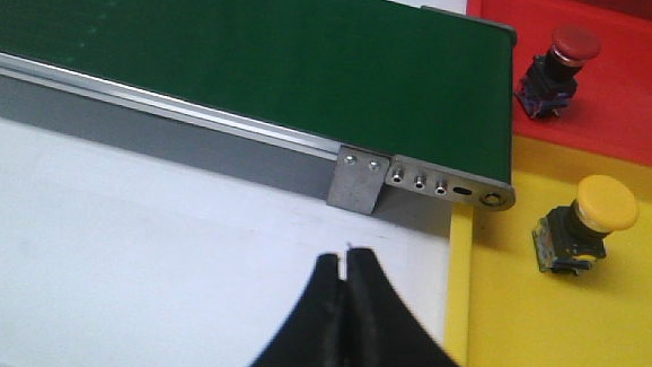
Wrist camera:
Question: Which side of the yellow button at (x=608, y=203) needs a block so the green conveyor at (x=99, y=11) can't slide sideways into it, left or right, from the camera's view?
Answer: Left.

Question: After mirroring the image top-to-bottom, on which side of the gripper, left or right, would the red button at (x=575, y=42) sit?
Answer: Right.

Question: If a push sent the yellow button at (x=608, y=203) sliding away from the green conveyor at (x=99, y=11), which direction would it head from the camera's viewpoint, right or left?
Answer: Right.

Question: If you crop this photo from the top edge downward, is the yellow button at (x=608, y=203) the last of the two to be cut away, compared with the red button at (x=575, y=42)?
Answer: Yes.

